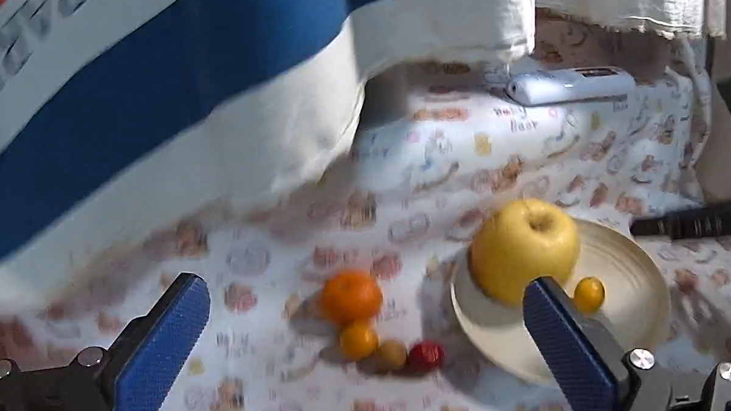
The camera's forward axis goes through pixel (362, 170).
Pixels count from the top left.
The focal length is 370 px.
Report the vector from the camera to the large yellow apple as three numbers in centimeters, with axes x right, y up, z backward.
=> (12.2, -5.1, -25.2)
